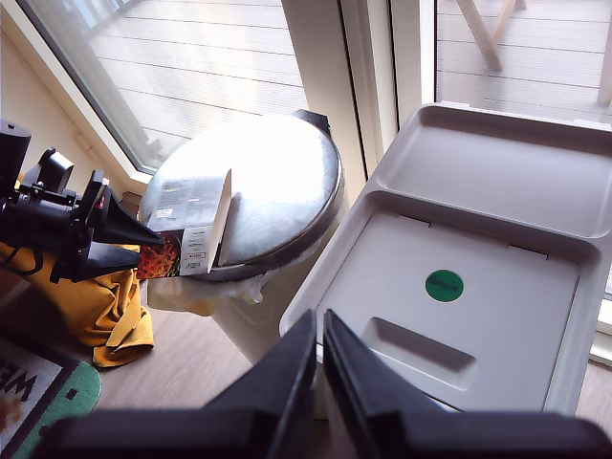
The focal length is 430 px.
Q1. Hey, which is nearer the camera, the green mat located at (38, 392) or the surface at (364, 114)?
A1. the surface at (364, 114)

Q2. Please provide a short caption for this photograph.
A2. A robotic gripper handles discarded packaging beside two bins.

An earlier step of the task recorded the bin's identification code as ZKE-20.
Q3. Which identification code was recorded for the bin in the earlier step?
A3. ZKE-20

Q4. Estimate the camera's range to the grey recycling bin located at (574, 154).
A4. 0.500m

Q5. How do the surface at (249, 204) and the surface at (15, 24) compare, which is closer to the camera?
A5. the surface at (249, 204)

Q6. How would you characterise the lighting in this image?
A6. Bright daylight from the windows

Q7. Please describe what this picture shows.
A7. A robotic gripper on the left holds a piece of food packaging over a round metal-lidded bin, beside a light grey container with an open lid near some windows.

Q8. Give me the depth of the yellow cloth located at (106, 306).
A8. 1.144m

